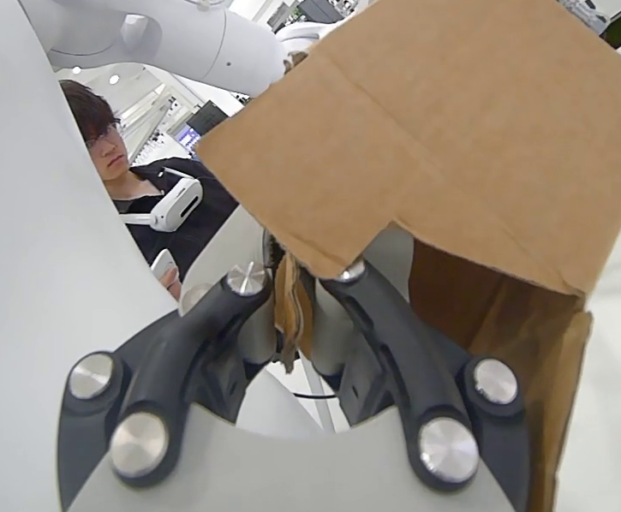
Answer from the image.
Could you figure out which of the carton @ column 461, row 116 and pixel column 149, row 112 is farther away? pixel column 149, row 112
Which is the far one, pixel column 74, row 152 or pixel column 343, row 306? pixel column 74, row 152
From this vantage point, how far off is pixel column 49, row 151, in mm? Number only. 238
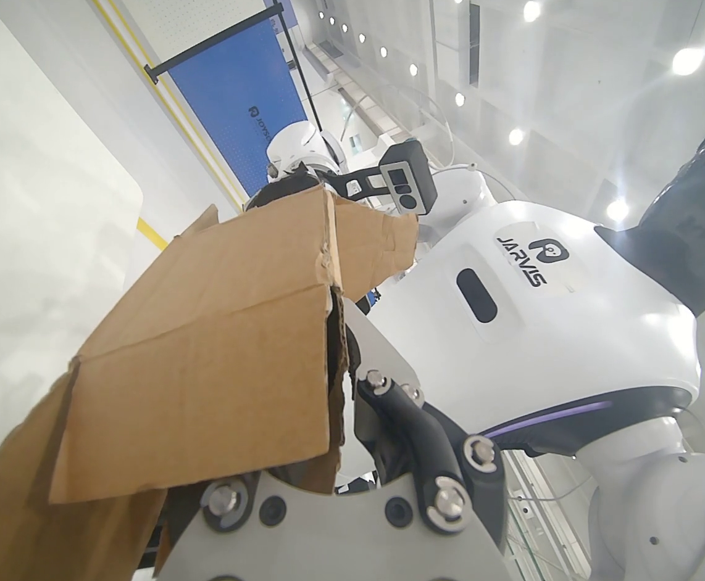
Could you figure out which of the carton @ column 207, row 342 and pixel column 602, row 430 is farther away? pixel column 602, row 430
Which is the far one, pixel column 392, row 37 or pixel column 539, row 510? pixel column 392, row 37
From this vantage point, how far off is pixel column 438, row 4, in mm? Number only. 4418
